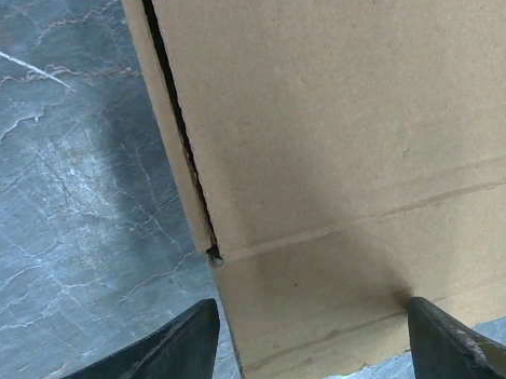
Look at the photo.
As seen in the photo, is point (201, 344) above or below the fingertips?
below
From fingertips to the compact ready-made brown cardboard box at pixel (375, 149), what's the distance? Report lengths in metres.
around 0.06 m
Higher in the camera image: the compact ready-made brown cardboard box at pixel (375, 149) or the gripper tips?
the compact ready-made brown cardboard box at pixel (375, 149)
